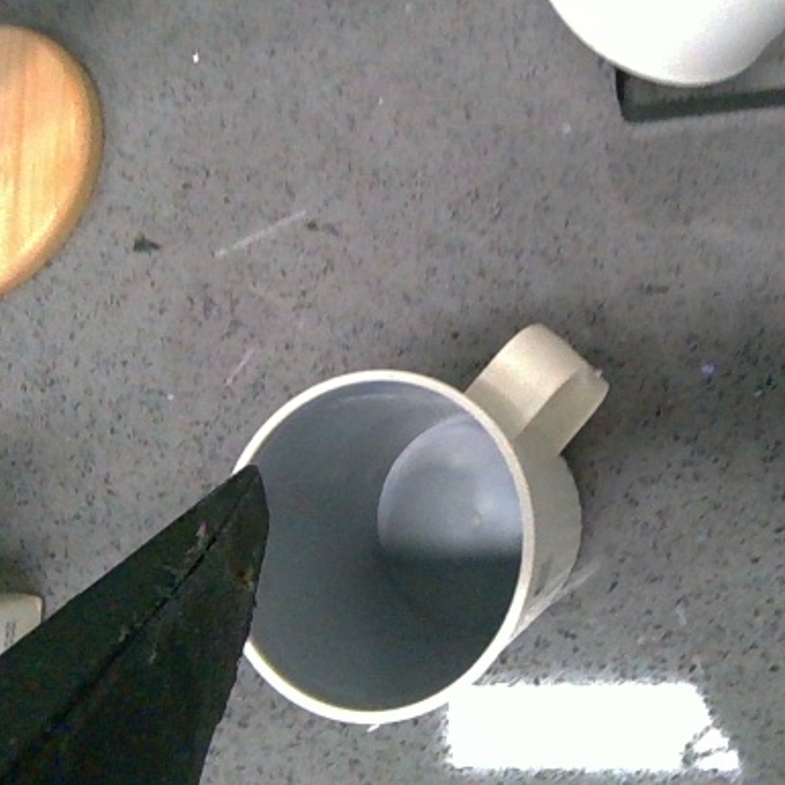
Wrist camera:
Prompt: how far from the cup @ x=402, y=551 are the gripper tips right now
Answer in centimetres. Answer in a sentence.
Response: It's 20.4 cm.

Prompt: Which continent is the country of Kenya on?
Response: Africa

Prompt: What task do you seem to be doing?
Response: Probably grasping a mug by its rim

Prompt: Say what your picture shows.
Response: It shows a close view from above of a pale mug with a handle on a speckled grey surface, with a dark pointed gripper finger reaching its rim.

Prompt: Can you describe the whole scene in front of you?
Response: I'm looking down at a speckled grey surface with an empty-looking off-white mug on it, and my dark gripper finger is at the mug's rim. A rounded light-wood object is partly visible at the upper left, and a smooth white rounded object is at the top right by something dark. A bright patch of light reflects off the surface near the bottom.

